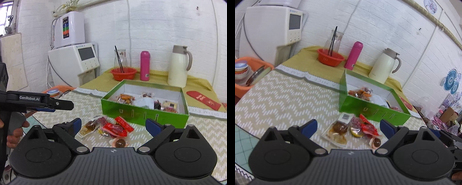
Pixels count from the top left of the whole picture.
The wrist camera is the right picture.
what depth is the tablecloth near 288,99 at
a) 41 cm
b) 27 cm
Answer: b
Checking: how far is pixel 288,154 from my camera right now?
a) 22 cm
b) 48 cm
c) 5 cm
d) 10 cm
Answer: c
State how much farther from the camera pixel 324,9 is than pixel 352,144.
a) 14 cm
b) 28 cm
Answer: b
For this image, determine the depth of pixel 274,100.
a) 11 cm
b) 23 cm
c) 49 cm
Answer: b
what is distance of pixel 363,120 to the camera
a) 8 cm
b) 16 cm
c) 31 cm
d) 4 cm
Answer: c
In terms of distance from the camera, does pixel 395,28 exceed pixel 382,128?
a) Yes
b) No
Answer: a
